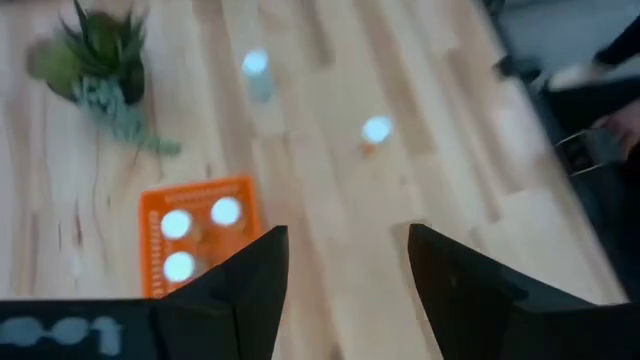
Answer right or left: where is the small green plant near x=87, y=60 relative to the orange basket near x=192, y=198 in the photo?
left
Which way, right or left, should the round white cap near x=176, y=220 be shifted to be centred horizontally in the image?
right
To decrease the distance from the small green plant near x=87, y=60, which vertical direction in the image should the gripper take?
up
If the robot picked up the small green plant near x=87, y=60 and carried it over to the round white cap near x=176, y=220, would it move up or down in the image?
down
